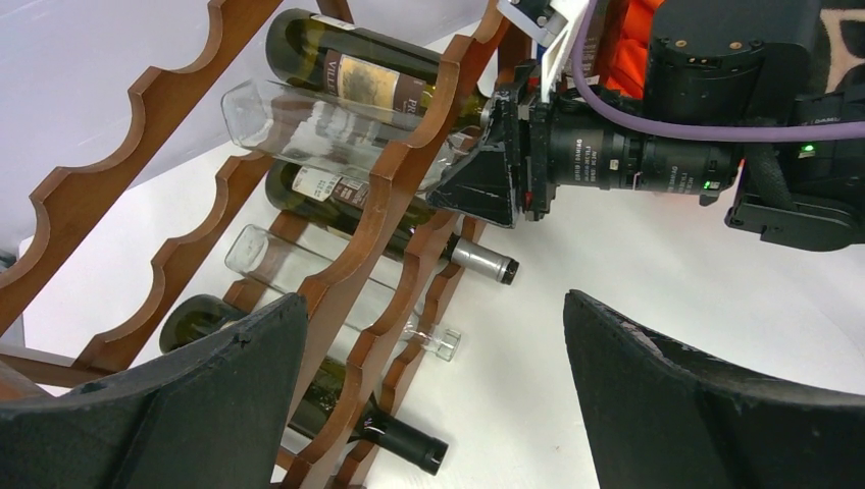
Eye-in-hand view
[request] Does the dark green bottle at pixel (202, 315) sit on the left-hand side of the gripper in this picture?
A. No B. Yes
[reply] B. Yes
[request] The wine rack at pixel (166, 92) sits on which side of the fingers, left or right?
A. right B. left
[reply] B. left
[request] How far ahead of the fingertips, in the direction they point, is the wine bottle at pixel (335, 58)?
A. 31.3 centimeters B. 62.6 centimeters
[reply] A. 31.3 centimeters
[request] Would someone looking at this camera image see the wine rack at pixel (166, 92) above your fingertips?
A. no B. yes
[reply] B. yes
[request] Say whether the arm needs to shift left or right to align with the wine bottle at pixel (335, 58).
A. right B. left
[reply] B. left
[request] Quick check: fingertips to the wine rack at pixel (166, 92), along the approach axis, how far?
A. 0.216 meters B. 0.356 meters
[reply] A. 0.216 meters
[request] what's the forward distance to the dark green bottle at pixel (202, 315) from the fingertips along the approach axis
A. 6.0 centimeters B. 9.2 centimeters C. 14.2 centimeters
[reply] C. 14.2 centimeters
